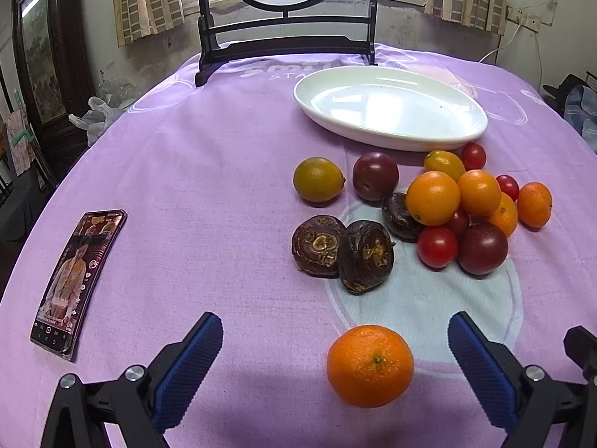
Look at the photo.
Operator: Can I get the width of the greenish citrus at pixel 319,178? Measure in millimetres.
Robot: Measured across, the greenish citrus at pixel 319,178 comes to 41mm.
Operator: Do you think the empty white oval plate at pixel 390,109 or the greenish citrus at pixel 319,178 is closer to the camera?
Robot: For the empty white oval plate at pixel 390,109 versus the greenish citrus at pixel 319,178, closer to the camera is the greenish citrus.
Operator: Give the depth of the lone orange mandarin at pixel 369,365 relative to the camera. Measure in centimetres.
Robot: The lone orange mandarin at pixel 369,365 lies at roughly 12.0cm from the camera.
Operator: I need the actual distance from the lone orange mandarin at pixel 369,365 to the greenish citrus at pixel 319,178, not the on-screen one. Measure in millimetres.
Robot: The direct distance between the lone orange mandarin at pixel 369,365 and the greenish citrus at pixel 319,178 works out to 148mm.
